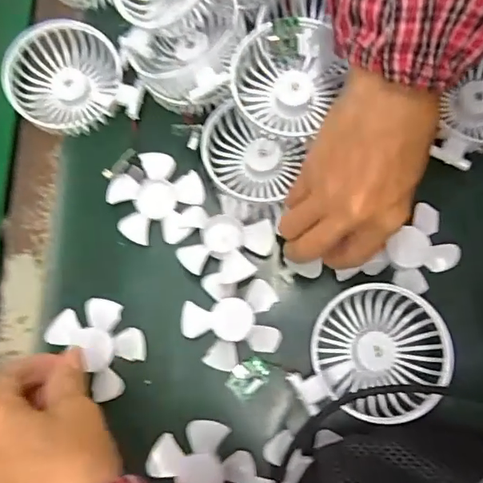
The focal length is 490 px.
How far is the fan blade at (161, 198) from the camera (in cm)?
38.1
